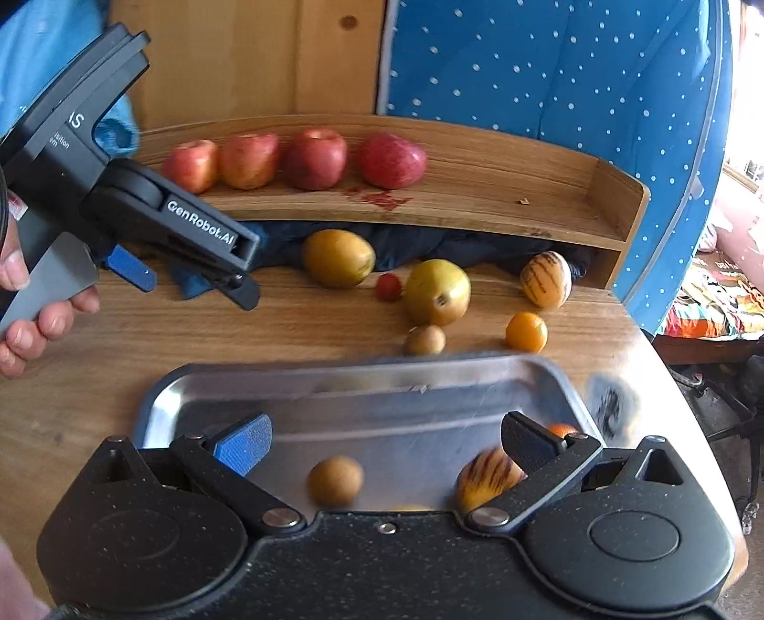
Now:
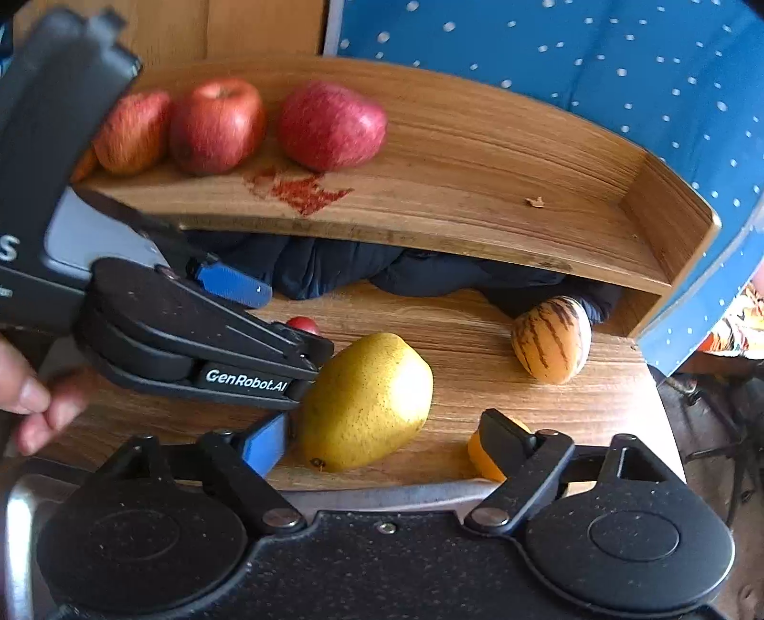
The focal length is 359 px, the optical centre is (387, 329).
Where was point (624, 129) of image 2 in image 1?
[579, 145]
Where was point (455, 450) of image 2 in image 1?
[497, 343]
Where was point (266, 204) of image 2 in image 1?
[363, 205]
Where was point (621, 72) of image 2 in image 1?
[571, 106]
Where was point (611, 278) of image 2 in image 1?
[580, 240]
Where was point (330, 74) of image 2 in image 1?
[384, 127]
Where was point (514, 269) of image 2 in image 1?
[516, 241]
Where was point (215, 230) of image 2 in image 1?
[325, 222]
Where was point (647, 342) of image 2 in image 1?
[631, 309]
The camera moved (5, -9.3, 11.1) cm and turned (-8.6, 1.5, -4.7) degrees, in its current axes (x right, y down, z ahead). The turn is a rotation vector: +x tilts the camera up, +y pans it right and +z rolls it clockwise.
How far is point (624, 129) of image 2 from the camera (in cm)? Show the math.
Same point in image 1: (579, 145)
Lens distortion: too large to triangulate
Estimated depth: about 23.4 cm
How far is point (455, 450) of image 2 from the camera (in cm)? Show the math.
Same point in image 1: (497, 343)
Lens distortion: too large to triangulate
Estimated depth: about 18.9 cm
